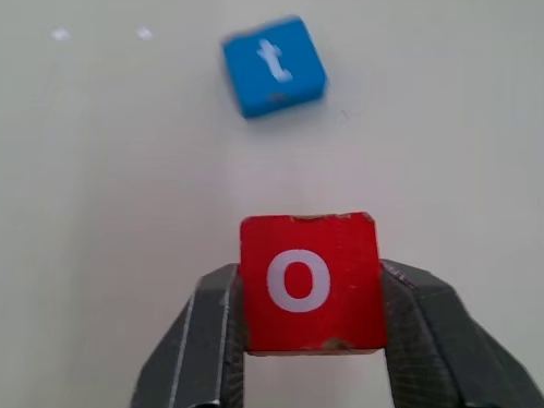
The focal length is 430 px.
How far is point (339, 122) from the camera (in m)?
0.152
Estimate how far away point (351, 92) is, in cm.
15.5
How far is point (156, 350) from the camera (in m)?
0.068
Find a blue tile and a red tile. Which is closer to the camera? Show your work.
Blue tile: at (274, 64), depth ≈ 15.4 cm
Red tile: at (310, 280), depth ≈ 9.5 cm
Depths: 9.5 < 15.4
Closer to the camera: red tile
